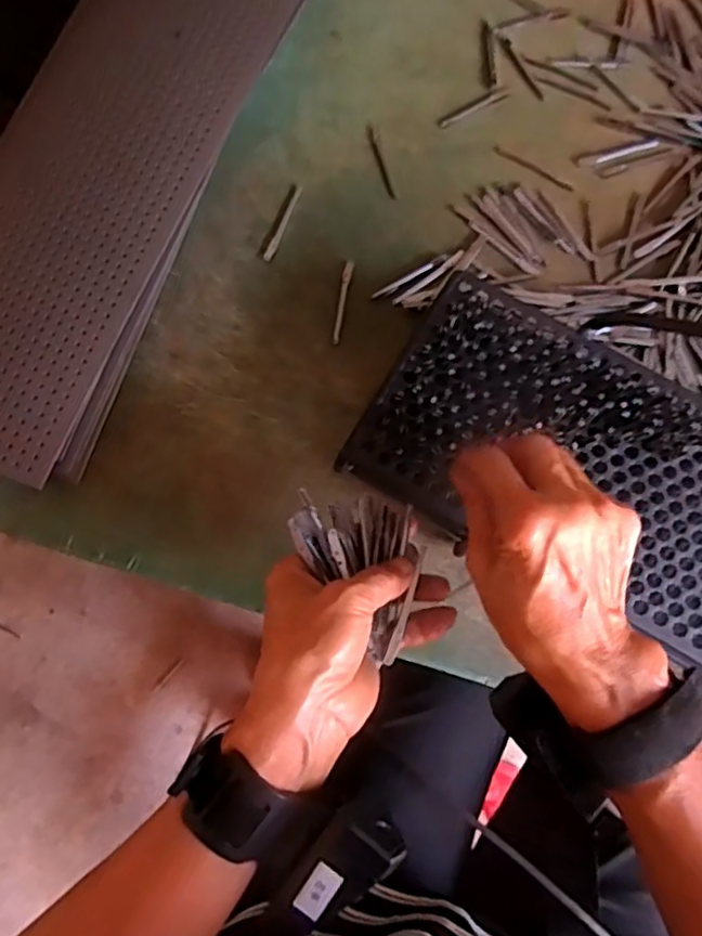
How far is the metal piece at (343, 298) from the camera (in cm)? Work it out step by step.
Edge pixels: (349, 260), (332, 344)
True span ≈ 6.4 cm
Span in the image = sqrt((349 - 332)^2 + (344 - 260)^2) = 86 px
Focal length ≈ 670 px
Depth = focal length * true span / span in the image = 670 * 6.4 / 86 = 49.9 cm
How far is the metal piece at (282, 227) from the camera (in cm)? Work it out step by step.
Edge pixels: (299, 184), (265, 261)
True span ≈ 6.4 cm
Span in the image = sqrt((299 - 265)^2 + (261 - 184)^2) = 84 px
Depth = focal length * true span / span in the image = 670 * 6.4 / 84 = 51.0 cm
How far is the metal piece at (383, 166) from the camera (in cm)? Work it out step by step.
Edge pixels: (369, 124), (391, 199)
True span ≈ 6.2 cm
Span in the image = sqrt((391 - 369)^2 + (199 - 124)^2) = 78 px
Depth = focal length * true span / span in the image = 670 * 6.2 / 78 = 53.3 cm
